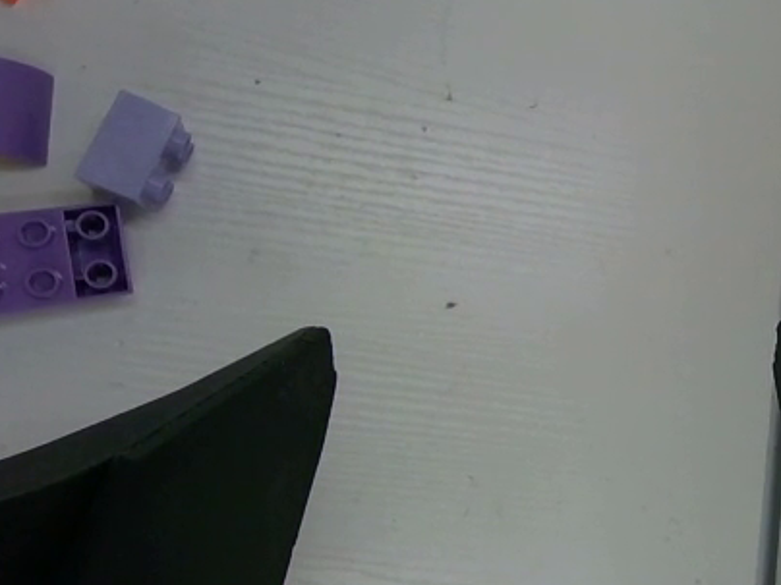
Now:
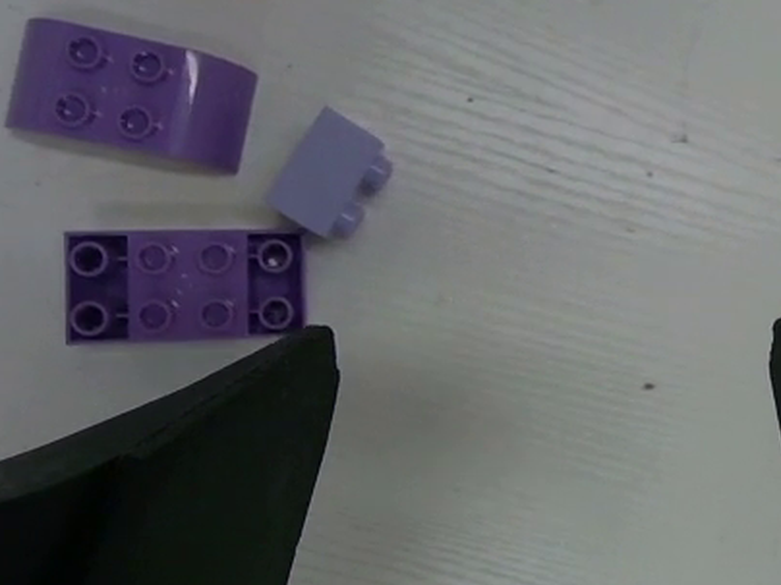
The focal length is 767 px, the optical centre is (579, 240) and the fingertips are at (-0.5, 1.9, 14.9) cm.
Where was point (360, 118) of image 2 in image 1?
[156, 100]
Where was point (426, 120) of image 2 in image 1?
[219, 103]
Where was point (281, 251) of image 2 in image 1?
[98, 221]
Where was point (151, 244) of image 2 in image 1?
out of view
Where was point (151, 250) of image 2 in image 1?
out of view
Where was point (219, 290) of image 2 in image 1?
[42, 261]
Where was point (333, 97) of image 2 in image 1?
[128, 87]
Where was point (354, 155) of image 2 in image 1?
[154, 128]
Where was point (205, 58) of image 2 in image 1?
[0, 63]
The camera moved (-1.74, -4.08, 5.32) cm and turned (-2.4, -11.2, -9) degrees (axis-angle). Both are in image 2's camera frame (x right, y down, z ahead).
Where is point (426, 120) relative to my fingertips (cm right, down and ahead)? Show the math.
Same point in image 1: (219, 103)
Lens distortion: small
With the camera's turn undone = (219, 103) rotated by (2.4, 11.2, 9) degrees = (412, 39)
Shift in y = 39 − 120 = -81 px
Pixels from centre = 39 − 240 = -201 px
Depth = (focal length × move down − pixels from centre × move ahead) / shift = (767 × (-4.08) − (-201) × 5.32) / (-81) = (-3129.36 − (-1069.32)) / (-81) = -2060.04 / (-81) = 25.4 cm
Right of the camera = (x − centre x) × depth / focal length = (426 − 579) × 25.4 / 767 = -5.1 cm
Down from the camera = (y − centre y) × depth / focal length = (120 − 240) × 25.4 / 767 = -4.0 cm
Offset = (right, down, depth) − fingertips = (-5.1, -4.0, 25.4) − (-0.5, 1.9, 14.9) = (-4.6, -5.9, 10.5) cm
Is that point where the fingertips would close? no
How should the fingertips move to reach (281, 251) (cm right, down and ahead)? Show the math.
Same point in image 1: (98, 221)
Lens distortion: small
With the camera's turn undone = (98, 221) rotated by (2.4, 11.2, 9) degrees = (295, 135)
Shift in y = 135 − 251 = -116 px
Pixels from centre = 135 − 240 = -105 px
Depth = (focal length × move down − pixels from centre × move ahead) / shift = (767 × (-4.08) − (-105) × 5.32) / (-116) = (-3129.36 − (-558.6)) / (-116) = -2570.76 / (-116) = 22.2 cm
Right of the camera = (x − centre x) × depth / focal length = (281 − 579) × 22.2 / 767 = -8.6 cm
Down from the camera = (y − centre y) × depth / focal length = (251 − 240) × 22.2 / 767 = 0.3 cm
Offset = (right, down, depth) − fingertips = (-8.6, 0.3, 22.2) − (-0.5, 1.9, 14.9) = (-8.1, -1.6, 7.3) cm
Is that point where the fingertips would close? no
